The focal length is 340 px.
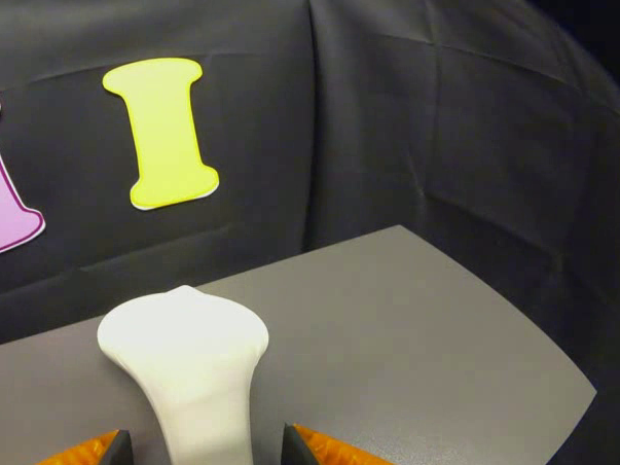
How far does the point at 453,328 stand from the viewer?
0.25 m

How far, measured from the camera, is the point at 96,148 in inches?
19.19

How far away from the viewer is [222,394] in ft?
0.53

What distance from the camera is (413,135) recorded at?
693mm

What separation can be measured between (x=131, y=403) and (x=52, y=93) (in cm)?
55.4

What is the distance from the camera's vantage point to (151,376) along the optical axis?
163 millimetres

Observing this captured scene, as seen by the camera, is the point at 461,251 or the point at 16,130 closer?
the point at 16,130

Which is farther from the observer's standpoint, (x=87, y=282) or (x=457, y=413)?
(x=87, y=282)

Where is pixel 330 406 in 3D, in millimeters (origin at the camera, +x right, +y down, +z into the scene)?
(20, 119, 182)

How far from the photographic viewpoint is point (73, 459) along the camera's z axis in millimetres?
75

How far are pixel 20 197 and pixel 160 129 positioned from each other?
0.951ft

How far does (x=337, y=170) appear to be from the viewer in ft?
2.73

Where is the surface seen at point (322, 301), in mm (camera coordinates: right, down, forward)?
(11, 64, 274)

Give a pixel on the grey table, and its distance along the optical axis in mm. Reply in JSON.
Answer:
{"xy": [422, 342], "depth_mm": 236}

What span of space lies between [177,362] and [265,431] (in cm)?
7.3

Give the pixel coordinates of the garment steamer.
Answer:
[201,393]

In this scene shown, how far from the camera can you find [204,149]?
0.63 m

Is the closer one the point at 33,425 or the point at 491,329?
the point at 33,425
